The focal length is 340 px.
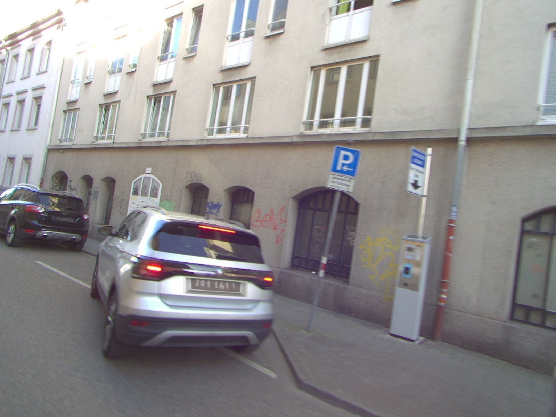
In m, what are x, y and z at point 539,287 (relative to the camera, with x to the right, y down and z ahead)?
(4.11, 1.19, 5.27)

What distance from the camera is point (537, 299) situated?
17.2 feet

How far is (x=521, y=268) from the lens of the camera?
5.40 m

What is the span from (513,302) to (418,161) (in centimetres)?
265

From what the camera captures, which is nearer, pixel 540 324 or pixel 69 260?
pixel 540 324

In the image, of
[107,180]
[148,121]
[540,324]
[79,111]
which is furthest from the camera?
[79,111]

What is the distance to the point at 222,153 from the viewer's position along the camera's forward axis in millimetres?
9560

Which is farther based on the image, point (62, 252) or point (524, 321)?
point (62, 252)

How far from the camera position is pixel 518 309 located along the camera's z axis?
5350mm

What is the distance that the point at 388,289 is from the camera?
6.38 metres

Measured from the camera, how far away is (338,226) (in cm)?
759

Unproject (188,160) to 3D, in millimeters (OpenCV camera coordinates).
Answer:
(-2698, -1402, 10424)

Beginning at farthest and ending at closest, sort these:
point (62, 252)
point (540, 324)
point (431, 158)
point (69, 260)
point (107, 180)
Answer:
point (107, 180) → point (62, 252) → point (69, 260) → point (431, 158) → point (540, 324)

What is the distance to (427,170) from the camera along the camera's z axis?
596 centimetres

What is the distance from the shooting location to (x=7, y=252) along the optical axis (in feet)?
28.3

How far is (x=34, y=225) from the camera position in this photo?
30.2 feet

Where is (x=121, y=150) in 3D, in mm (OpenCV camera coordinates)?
(-5737, -2024, 12798)

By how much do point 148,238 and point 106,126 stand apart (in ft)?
41.7

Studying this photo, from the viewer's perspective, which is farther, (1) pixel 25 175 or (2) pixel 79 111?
(1) pixel 25 175

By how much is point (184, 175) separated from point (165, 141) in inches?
60.4

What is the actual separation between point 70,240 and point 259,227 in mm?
5839

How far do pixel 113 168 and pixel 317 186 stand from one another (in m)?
8.84

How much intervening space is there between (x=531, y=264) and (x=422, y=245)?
66.9 inches
